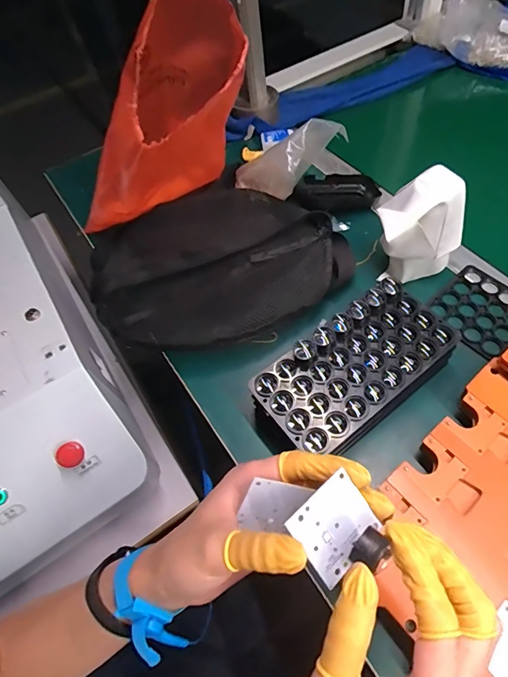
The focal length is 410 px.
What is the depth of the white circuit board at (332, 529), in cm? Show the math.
Edges: (307, 558), (366, 502)
Real size ≈ 4.6 cm
Size in the image = √((366 - 307)² + (558 - 502)²) = 81 px
Distance = focal length × real size / size in the image = 410 × 4.6 / 81 = 23.3 cm
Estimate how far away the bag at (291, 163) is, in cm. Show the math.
Edges: (240, 188), (337, 122)
Real size ≈ 15.5 cm
Size in the image = √((337 - 240)² + (188 - 122)²) = 117 px
Distance = focal length × real size / size in the image = 410 × 15.5 / 117 = 54.3 cm
